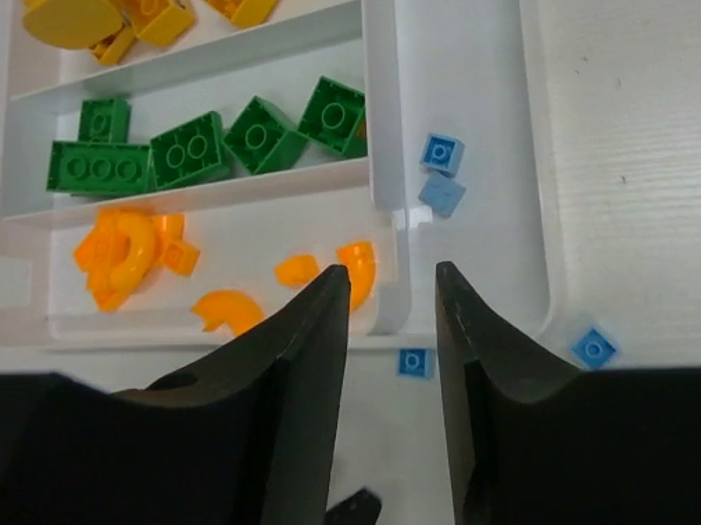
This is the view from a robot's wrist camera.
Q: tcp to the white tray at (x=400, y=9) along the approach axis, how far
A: About 18.3 centimetres
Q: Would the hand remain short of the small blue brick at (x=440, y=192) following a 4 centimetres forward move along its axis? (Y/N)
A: Y
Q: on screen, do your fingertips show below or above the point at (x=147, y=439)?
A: Above
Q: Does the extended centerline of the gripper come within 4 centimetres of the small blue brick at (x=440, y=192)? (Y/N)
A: N
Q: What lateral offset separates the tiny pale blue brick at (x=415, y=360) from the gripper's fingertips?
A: Right by 0.8 centimetres
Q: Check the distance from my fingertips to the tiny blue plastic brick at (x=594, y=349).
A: About 12.0 centimetres
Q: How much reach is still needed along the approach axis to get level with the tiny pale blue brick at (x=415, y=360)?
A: About 2.6 centimetres
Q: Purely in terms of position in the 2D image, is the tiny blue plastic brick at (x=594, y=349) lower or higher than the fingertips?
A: Lower
